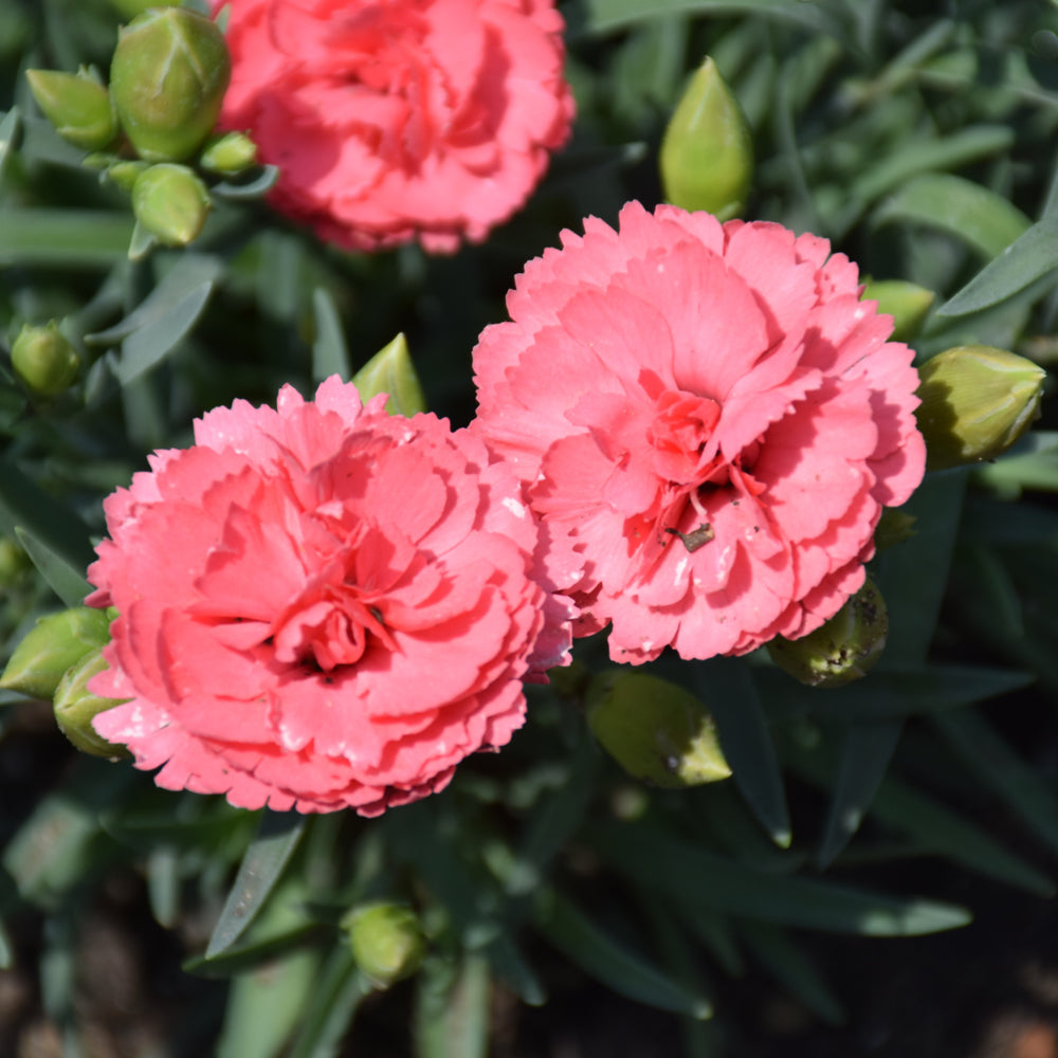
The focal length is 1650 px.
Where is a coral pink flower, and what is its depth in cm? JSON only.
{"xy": [321, 606], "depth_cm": 13.3}
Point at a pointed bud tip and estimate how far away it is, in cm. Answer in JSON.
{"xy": [708, 148], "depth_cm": 16.7}
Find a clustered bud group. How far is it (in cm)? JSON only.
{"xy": [153, 121], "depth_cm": 15.9}
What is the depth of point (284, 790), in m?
0.136
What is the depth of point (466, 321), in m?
0.220
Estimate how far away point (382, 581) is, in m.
0.138
